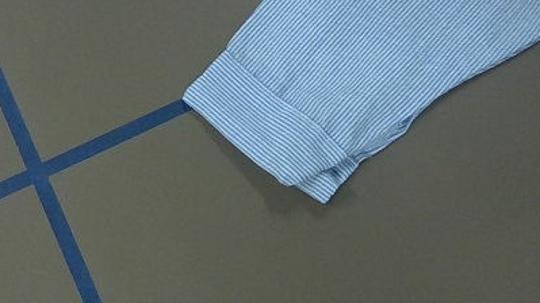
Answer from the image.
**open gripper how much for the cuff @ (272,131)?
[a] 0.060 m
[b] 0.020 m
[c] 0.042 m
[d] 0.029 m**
c

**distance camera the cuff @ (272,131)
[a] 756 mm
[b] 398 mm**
b

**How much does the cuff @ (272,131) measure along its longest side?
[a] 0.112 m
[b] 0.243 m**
a

